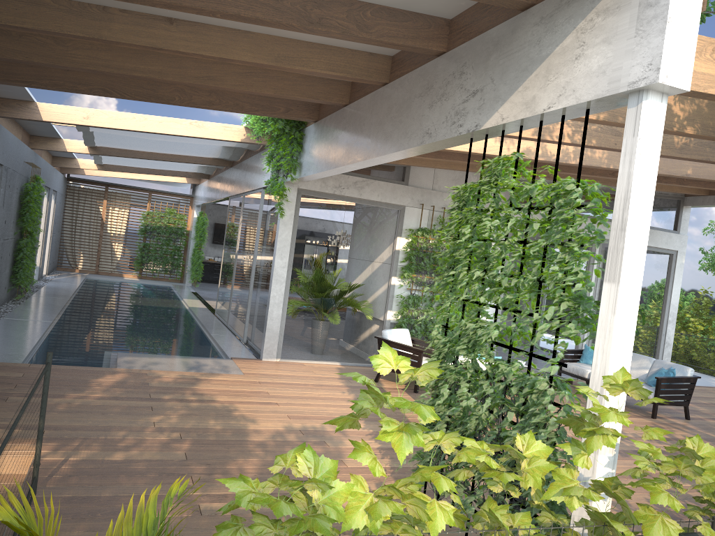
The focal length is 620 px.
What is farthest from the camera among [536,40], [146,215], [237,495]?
[146,215]

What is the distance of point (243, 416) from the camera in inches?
246

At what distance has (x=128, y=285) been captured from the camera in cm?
1926

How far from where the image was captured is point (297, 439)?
5.73m

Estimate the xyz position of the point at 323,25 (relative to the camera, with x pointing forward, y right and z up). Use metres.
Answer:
(4.46, -0.24, 1.75)

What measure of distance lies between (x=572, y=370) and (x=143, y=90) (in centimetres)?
786

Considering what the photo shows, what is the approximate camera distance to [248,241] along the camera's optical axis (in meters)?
11.5

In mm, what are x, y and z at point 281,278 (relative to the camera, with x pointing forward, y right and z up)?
(9359, -1145, -153)

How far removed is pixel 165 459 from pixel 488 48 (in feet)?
12.6

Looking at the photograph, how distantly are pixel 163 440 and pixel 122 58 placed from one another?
367 cm

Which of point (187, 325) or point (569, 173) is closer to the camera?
point (569, 173)

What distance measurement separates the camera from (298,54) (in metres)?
5.55

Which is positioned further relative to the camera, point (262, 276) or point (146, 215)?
point (146, 215)

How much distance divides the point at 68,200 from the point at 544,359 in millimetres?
20316

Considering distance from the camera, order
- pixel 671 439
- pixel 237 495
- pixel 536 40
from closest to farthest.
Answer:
1. pixel 237 495
2. pixel 536 40
3. pixel 671 439

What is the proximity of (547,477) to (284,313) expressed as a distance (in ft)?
21.5

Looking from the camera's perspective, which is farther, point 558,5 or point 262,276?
point 262,276

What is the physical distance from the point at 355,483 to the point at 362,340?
810 cm

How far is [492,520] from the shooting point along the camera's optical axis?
2147 mm

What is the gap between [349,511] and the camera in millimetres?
1802

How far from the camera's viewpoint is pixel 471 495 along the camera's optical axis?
387cm

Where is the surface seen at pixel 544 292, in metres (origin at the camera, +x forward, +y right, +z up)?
(3.49, 1.06, -0.14)

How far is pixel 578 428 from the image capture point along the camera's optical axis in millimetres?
2487
